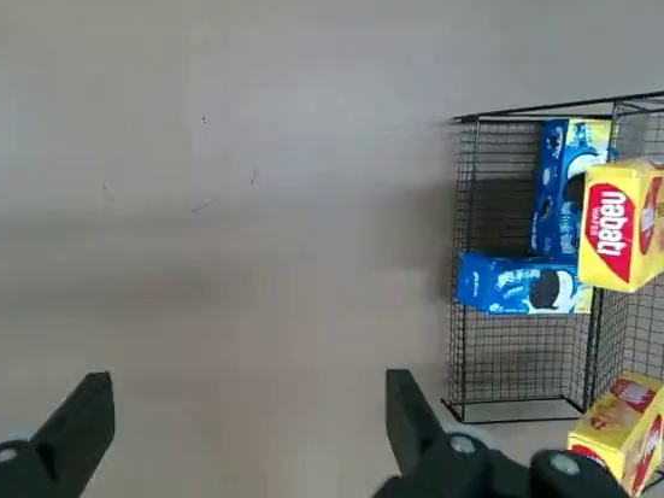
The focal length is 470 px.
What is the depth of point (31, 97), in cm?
58.1
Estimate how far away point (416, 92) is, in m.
0.601
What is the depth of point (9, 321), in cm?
61.4
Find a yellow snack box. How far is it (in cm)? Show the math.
Location: (622, 223)
Edge pixels: (621, 162), (621, 291)
Apparent size = 291 - 162 = 129 px
Real size: about 9.6 cm
Depth = focal length * real size / apparent size = 470 * 9.6 / 129 = 35.0 cm
